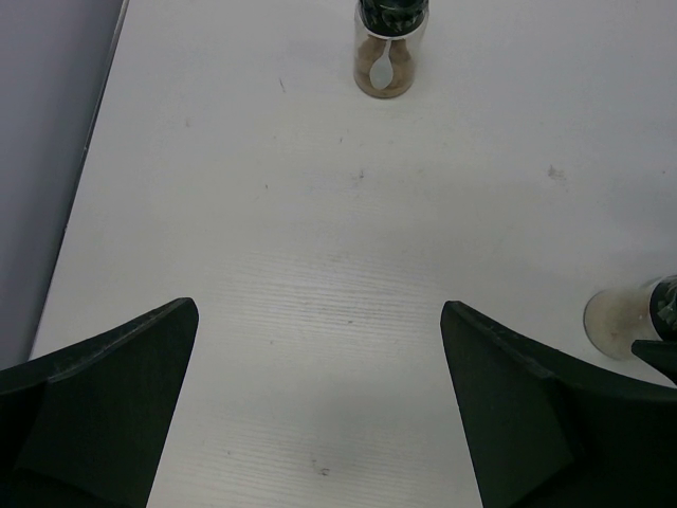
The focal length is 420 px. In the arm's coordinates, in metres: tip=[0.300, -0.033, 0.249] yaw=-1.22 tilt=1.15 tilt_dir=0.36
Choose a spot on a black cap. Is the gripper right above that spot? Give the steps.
Black cap: pixel (388, 18)
Spot straight below the gripper: (330, 346)
Gap right in the image ≈ 0.047 m
Gap up in the image ≈ 0.256 m
Image right, in the arm's axes = (cos(yaw), sin(yaw)) = (cos(-1.22), sin(-1.22)) = (0.344, -0.939)
Image up, in the arm's axes = (-sin(yaw), cos(yaw)) = (0.939, 0.344)
Move = gap right × image right + gap up × image up = 0.047 × (0.344, -0.939) + 0.256 × (0.939, 0.344) = (0.257, 0.044) m
New position = tip + move = (0.300, -0.033) + (0.257, 0.044) = (0.557, 0.011) m
Distance to move = √(0.257² + 0.044²) = 0.261 m
Lined up (within 0.02 m)? 0.261 ≥ 0.02, so no
